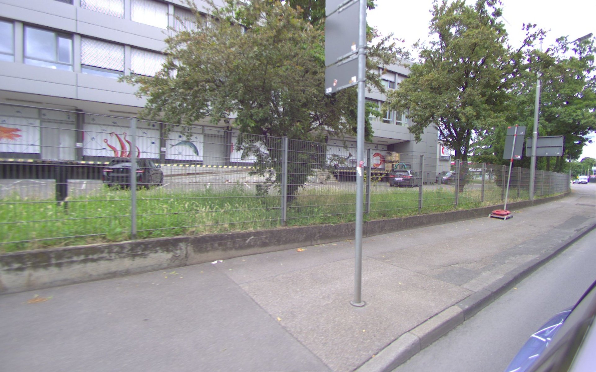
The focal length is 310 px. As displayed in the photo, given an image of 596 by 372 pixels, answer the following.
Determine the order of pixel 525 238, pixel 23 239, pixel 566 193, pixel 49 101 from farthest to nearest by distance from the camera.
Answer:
pixel 566 193, pixel 49 101, pixel 525 238, pixel 23 239

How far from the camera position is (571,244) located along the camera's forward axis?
7564mm

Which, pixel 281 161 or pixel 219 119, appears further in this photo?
pixel 281 161

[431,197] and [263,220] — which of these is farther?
[431,197]

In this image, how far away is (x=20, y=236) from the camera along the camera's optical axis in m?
3.48

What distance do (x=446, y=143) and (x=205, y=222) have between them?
45.8 feet

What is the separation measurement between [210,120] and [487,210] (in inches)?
432

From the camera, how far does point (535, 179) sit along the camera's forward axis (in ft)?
53.3

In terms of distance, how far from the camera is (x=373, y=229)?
709 cm

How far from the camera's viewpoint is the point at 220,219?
17.1ft

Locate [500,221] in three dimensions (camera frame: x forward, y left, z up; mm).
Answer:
(10274, -6879, -1266)

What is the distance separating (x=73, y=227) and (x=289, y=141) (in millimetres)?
4107

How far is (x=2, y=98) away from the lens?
16.9 meters

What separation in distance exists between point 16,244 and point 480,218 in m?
12.2

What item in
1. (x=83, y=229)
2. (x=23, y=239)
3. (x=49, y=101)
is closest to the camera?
(x=23, y=239)

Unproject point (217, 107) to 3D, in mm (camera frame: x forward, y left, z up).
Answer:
(5386, 1335, 1261)

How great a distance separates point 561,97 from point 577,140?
427cm

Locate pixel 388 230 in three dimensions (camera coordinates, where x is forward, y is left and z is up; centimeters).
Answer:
(745, -228, -113)

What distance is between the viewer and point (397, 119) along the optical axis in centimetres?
3225

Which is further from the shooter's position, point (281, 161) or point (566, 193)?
point (566, 193)

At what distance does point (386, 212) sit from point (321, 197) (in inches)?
98.0

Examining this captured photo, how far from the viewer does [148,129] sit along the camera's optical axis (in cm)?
2176

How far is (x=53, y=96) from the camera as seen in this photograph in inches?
667
